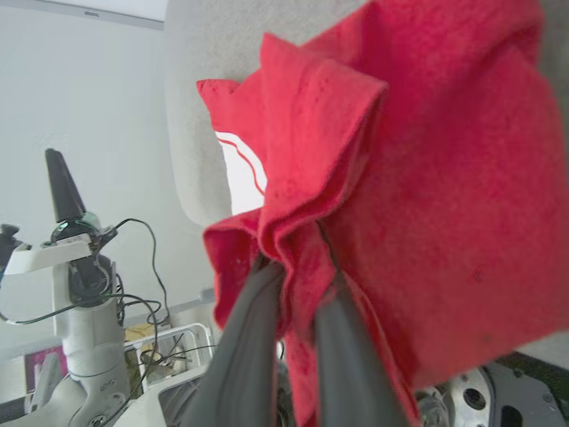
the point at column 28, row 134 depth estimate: 73.2 cm
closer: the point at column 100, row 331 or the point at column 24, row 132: the point at column 100, row 331
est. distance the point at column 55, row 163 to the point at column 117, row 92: 62.1 cm
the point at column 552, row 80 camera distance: 10.1 cm
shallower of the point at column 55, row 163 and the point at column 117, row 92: the point at column 55, row 163
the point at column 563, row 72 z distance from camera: 9.8 cm
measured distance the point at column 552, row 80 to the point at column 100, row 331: 52.1 cm
